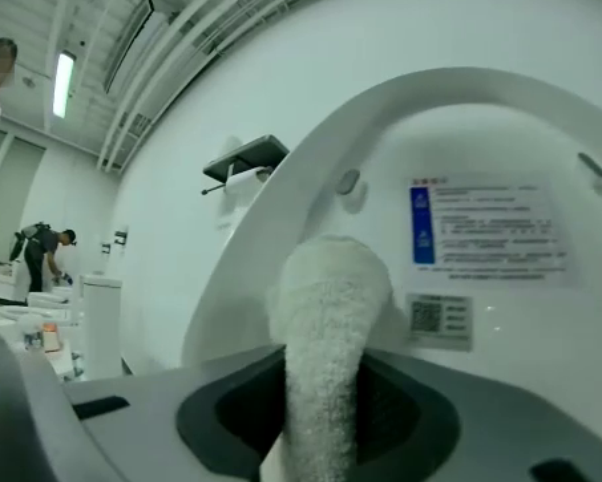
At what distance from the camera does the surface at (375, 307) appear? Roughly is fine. 89mm
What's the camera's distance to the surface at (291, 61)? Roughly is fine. 687mm
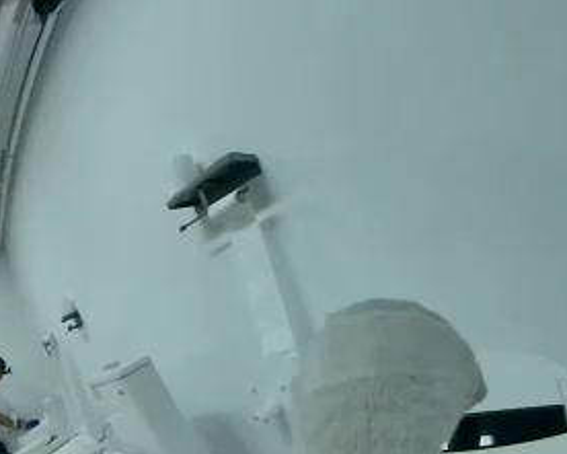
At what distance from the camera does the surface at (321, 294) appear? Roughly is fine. 749mm
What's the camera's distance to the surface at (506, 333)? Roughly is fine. 484mm
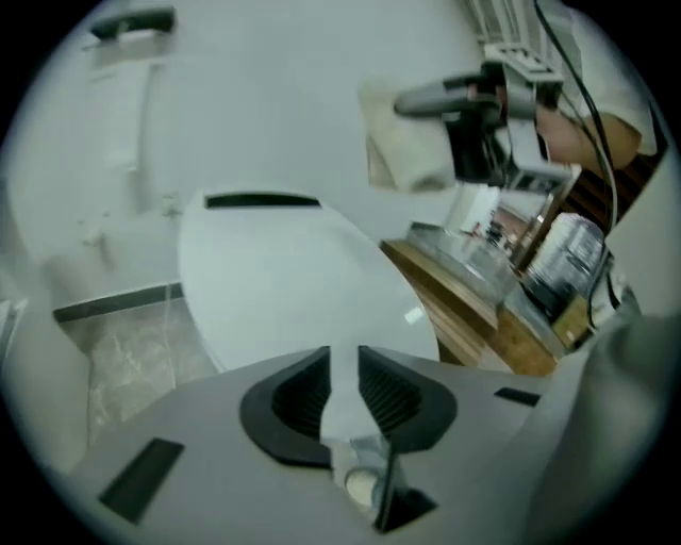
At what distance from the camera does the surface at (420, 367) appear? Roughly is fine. 78mm
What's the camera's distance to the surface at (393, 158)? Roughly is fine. 134mm
